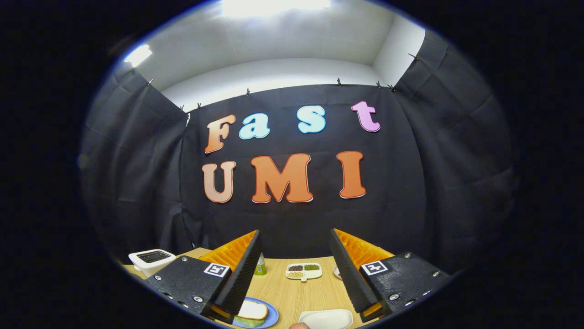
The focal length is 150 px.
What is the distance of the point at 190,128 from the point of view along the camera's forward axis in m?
1.09

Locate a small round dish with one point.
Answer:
[337,272]

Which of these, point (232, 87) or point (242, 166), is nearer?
point (242, 166)

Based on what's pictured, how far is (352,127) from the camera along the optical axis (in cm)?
84.9

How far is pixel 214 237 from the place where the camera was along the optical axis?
0.91 m

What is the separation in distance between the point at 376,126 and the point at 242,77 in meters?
1.45

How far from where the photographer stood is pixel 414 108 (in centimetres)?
66.7

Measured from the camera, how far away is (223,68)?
1368mm

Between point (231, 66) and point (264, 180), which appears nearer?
point (264, 180)

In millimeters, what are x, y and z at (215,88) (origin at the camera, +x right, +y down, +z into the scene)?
(-916, -1066, 1271)

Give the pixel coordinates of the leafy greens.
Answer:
[249,322]

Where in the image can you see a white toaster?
(150, 260)

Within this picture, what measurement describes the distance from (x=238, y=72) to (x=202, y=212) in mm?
1722

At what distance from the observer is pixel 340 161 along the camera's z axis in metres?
0.83

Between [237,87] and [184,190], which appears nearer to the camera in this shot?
[184,190]

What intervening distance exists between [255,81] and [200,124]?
2.390ft

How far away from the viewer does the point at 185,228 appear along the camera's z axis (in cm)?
87.9

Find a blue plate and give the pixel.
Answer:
(269, 317)

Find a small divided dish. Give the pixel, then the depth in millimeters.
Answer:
[303,270], 521 millimeters

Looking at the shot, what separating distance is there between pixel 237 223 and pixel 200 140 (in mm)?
813

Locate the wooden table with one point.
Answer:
(292, 293)

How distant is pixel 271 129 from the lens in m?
0.93

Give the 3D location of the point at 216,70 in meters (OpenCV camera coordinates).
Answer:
(-1.104, -1.590, 1.380)
